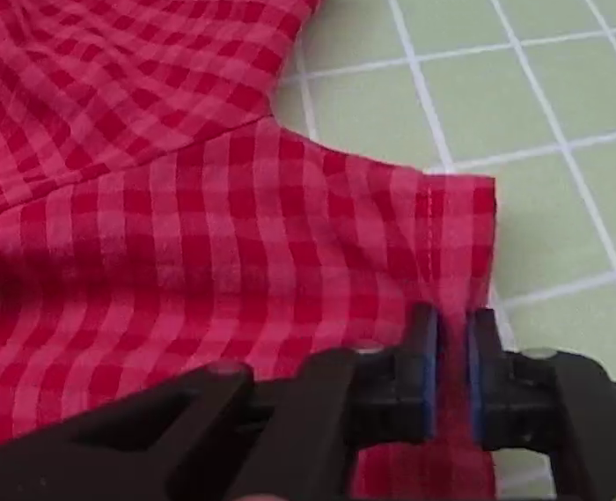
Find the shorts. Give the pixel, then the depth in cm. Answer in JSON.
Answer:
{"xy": [31, 114], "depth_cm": 19.7}

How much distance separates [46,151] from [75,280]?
0.057m

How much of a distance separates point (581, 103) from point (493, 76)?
0.031 m

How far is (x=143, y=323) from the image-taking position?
0.155 meters

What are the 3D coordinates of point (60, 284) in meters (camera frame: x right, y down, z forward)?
(-0.063, 0.010, 0.157)

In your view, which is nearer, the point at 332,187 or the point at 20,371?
the point at 20,371

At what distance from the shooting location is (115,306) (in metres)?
0.158

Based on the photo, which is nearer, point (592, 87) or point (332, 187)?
point (332, 187)

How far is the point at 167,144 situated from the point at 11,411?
8.4cm

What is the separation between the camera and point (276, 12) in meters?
0.200

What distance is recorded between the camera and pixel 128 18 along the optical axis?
21.8cm

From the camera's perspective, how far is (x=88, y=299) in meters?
0.158

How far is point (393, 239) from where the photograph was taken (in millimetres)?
167

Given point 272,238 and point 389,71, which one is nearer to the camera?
point 272,238

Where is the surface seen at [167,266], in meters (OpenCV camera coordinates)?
(-0.034, 0.004, 0.155)

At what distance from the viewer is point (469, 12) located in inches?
8.64

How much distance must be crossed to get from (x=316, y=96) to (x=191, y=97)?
0.042 metres

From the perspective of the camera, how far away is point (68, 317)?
15.8cm
